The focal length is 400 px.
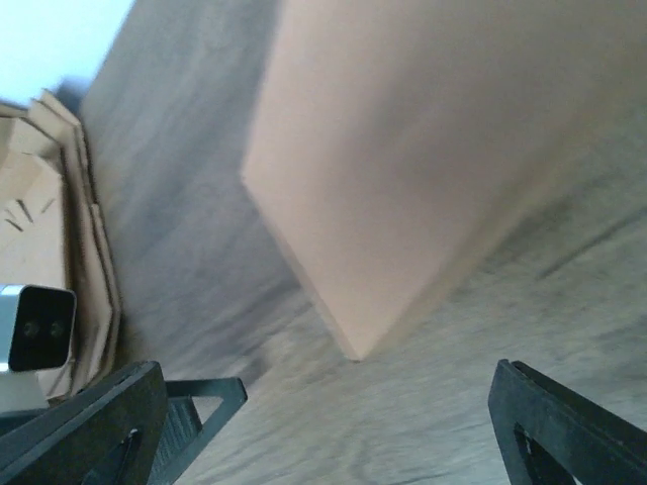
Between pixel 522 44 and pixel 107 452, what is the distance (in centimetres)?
20.9

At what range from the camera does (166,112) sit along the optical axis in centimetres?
36.3

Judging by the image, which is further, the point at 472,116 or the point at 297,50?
the point at 297,50

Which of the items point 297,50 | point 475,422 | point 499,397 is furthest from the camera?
point 297,50

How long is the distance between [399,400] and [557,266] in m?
0.10

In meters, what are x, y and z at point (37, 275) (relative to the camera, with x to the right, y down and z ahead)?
(-0.362, 0.042, 0.498)

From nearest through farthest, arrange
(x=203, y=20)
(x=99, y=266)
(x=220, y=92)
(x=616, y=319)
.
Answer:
(x=616, y=319), (x=220, y=92), (x=203, y=20), (x=99, y=266)

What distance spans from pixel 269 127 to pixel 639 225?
0.702ft

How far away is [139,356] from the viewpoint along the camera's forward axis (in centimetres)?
36.1

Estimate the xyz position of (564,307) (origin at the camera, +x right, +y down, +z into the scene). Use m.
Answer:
(0.098, 0.026, 0.158)

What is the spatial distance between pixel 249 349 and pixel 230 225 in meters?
0.09

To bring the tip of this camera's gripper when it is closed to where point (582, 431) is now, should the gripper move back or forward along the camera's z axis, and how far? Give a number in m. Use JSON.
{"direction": "back", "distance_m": 0.032}

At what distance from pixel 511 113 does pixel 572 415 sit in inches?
5.78

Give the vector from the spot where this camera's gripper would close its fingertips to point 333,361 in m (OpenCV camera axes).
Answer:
(0.005, 0.034, 0.132)

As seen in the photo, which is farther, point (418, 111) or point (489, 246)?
point (418, 111)

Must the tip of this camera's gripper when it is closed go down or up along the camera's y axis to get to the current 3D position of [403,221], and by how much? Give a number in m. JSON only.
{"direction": "up", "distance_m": 0.045}

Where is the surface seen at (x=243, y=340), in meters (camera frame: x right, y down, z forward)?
(-0.055, 0.068, 0.275)

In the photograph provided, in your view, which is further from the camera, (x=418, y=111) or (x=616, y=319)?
(x=418, y=111)

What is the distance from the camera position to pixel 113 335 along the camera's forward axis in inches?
14.55

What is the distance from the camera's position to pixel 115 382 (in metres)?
0.08

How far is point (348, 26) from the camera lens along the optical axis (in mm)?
237

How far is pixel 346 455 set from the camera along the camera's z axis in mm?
216

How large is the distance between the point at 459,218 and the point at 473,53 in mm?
80

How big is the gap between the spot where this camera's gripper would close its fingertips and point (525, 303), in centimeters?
11.2

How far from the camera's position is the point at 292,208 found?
25.5 cm

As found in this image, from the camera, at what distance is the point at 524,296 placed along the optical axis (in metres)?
0.17

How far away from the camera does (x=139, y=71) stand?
40.2 cm
